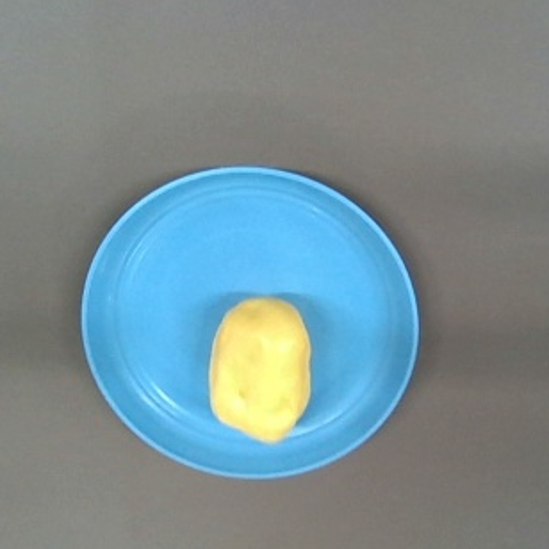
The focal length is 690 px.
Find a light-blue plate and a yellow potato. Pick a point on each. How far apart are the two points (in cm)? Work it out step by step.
Light-blue plate: at (221, 237), depth ≈ 40.2 cm
Yellow potato: at (261, 348), depth ≈ 38.7 cm
Difference in the image plane ≈ 6.9 cm
Depth difference = 40.2 − 38.7 = 1.5 cm
Distance = √(difference in the image plane² + depth difference²) = √(6.9² + 1.5²) = 7.1 cm
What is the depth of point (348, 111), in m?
0.379
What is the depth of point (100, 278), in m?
0.399
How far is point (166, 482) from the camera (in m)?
0.475
